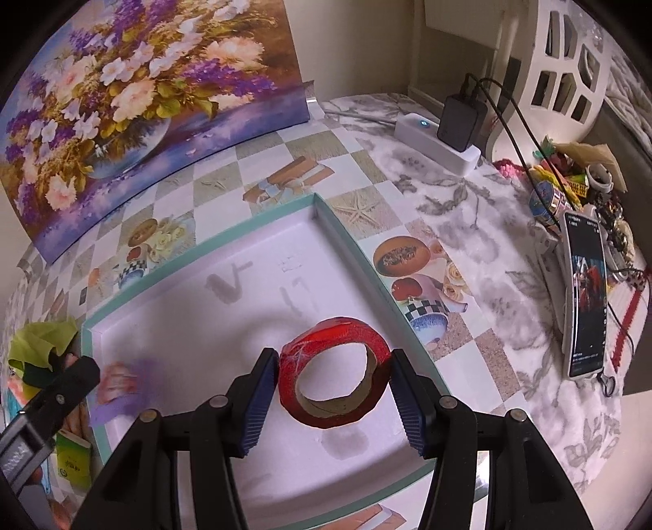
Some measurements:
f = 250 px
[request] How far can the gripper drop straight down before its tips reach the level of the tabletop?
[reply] About 5.1 cm.
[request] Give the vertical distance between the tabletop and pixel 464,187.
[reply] About 0.0 cm.
